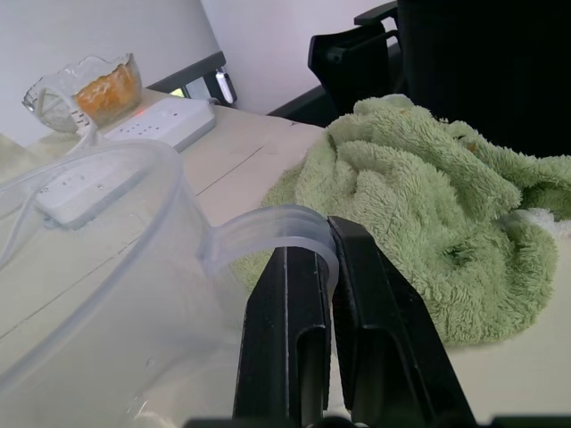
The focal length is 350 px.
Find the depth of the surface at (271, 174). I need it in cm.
~26.7 centimetres
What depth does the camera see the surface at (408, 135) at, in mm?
~164 millimetres
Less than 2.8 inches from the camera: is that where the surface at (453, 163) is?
No
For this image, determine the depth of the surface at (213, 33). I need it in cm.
~83.0 centimetres
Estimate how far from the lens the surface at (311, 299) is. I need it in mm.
~65 millimetres
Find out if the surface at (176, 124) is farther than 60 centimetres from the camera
No
